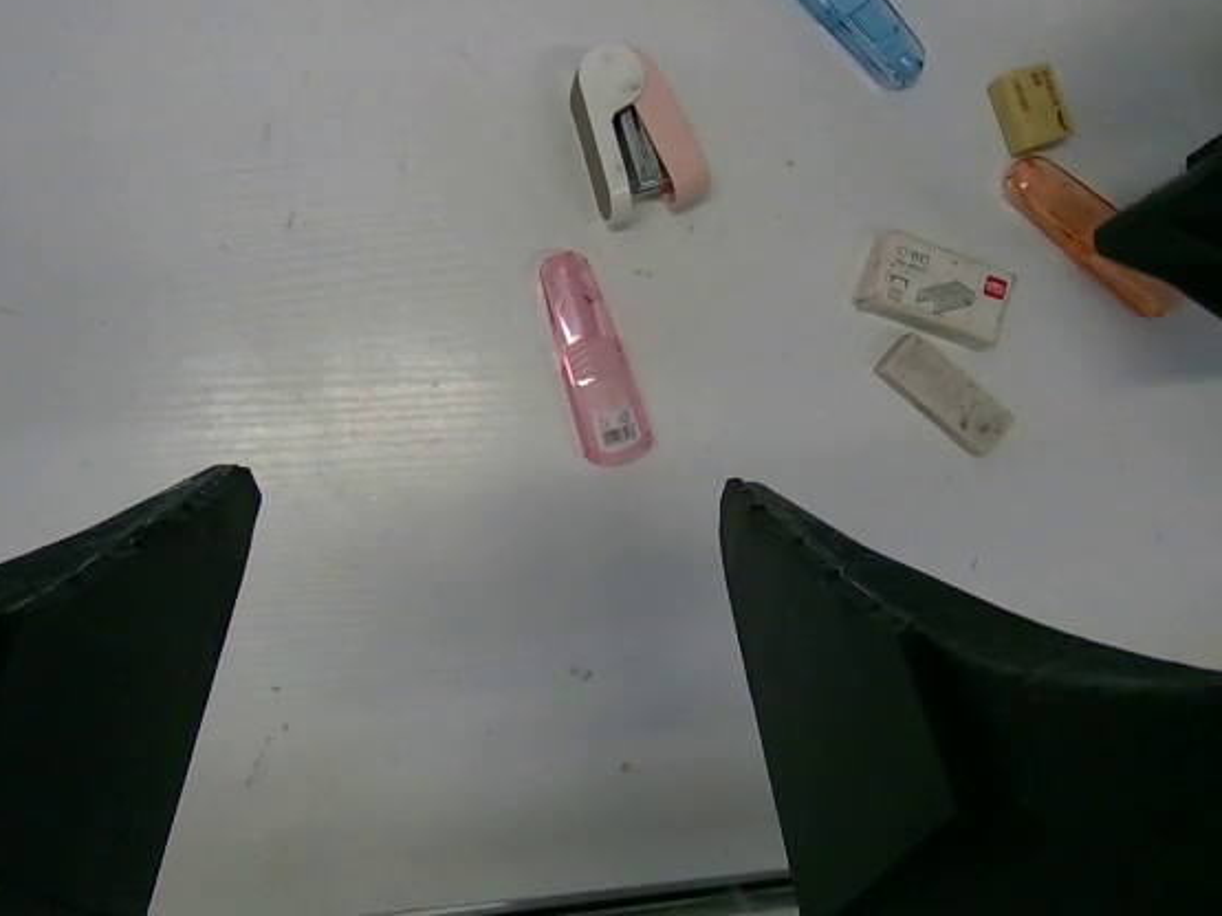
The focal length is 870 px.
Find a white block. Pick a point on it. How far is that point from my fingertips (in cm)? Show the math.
Where the fingertips would meet: pixel (482, 492), depth ≈ 14.9 cm
White block: pixel (917, 366), depth ≈ 34.1 cm
Forward = object depth - fingertip depth = 34.1 - 14.9 = 19.2 cm
Right of the fingertips ≈ 16.4 cm
Down from the fingertips ≈ -2.8 cm
Distance = √(forward² + right² + down²) = √(19.2² + 16.4² + (-2.8)²) = 25.4 cm
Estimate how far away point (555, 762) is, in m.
0.33
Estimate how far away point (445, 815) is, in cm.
33.0
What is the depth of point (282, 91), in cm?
34.9
